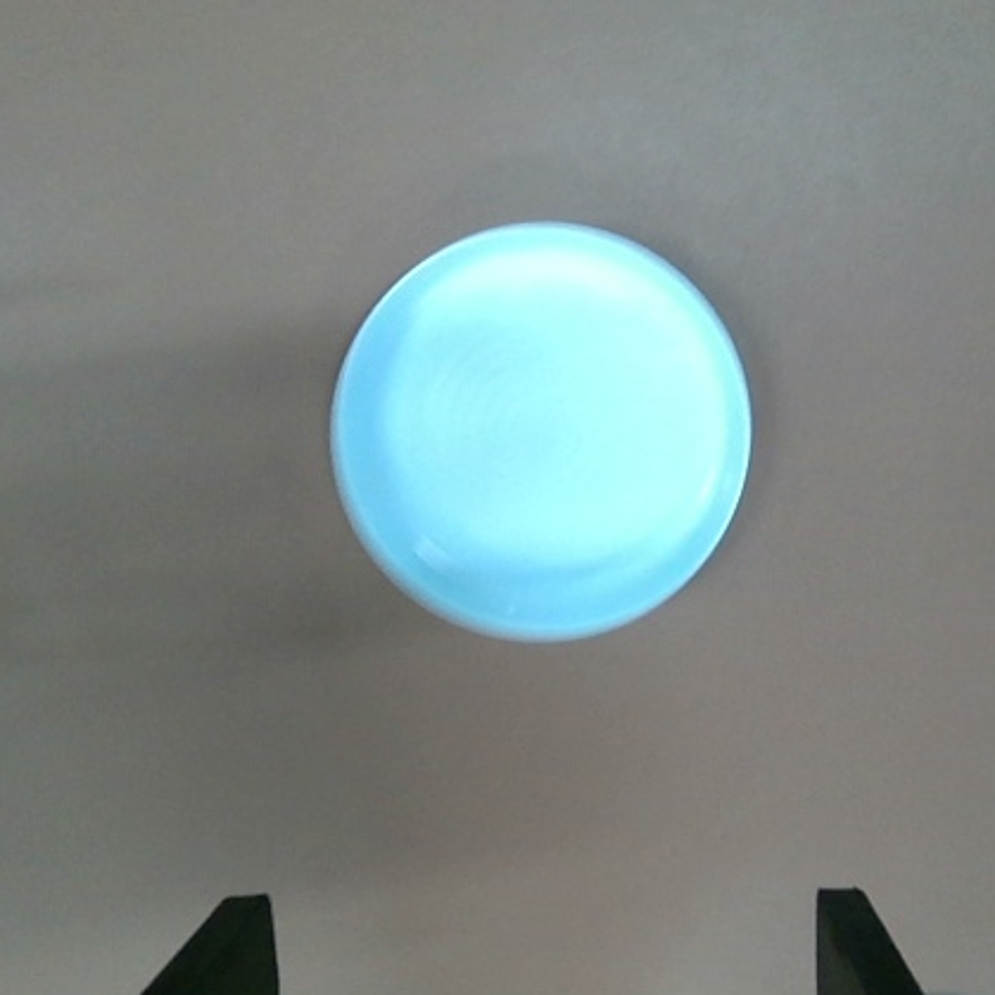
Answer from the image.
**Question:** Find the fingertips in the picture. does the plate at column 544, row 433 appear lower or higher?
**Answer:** higher

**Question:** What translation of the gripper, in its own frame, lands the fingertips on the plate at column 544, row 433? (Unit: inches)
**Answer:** 1 inch left / 4 inches up / 11 inches forward

